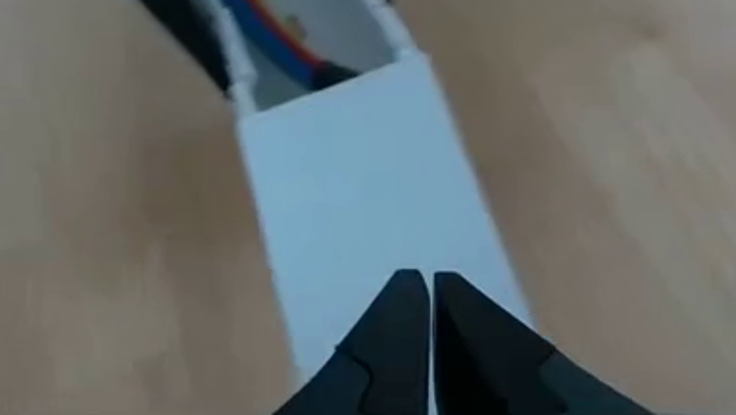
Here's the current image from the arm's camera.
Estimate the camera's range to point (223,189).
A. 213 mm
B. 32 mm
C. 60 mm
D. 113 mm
A.
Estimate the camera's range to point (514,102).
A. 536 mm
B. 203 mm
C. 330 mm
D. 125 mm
B.
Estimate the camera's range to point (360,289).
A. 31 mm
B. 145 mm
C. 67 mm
B.
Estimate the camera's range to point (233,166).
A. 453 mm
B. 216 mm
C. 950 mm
B.
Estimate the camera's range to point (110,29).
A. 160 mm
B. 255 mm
B.
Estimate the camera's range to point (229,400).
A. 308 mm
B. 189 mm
B.
